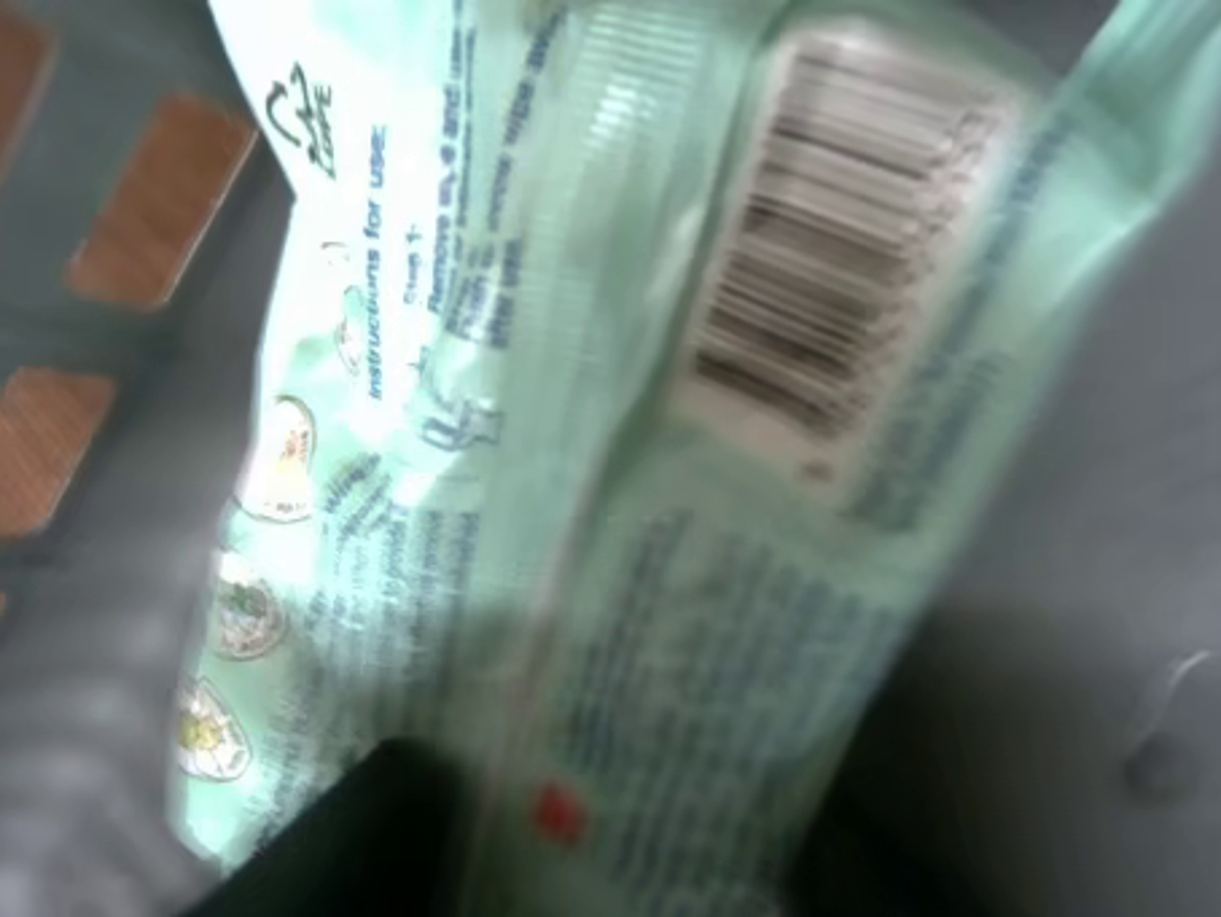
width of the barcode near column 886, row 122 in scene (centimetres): 1.7
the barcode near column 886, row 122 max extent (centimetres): 3.0
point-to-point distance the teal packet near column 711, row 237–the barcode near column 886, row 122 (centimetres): 1.6
